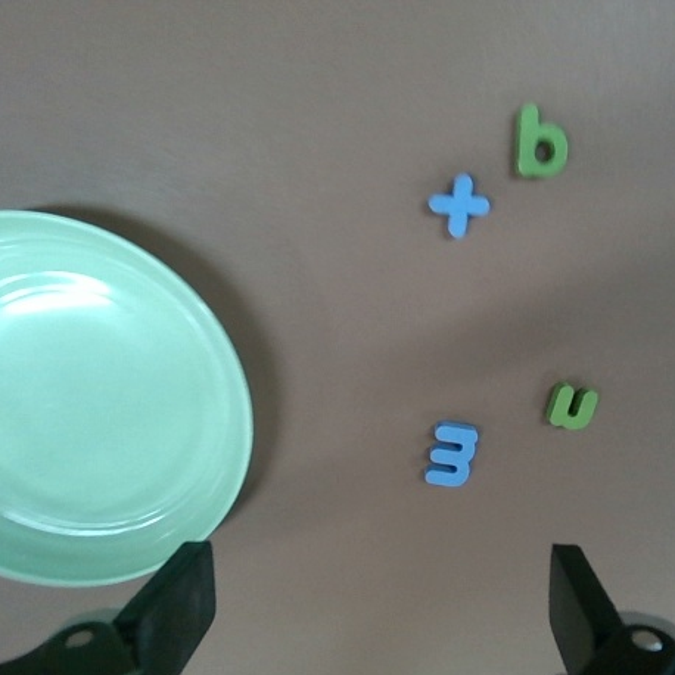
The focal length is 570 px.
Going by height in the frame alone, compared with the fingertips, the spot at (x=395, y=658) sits lower.
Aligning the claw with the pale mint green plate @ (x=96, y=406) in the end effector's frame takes 16.1 cm to the left and 2.5 cm up.
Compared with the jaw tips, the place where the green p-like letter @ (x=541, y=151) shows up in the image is higher.
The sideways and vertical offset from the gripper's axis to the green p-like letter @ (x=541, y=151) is 7.2 cm to the right and 15.5 cm up.
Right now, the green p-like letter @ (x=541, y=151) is 21.6 cm from the gripper tips.
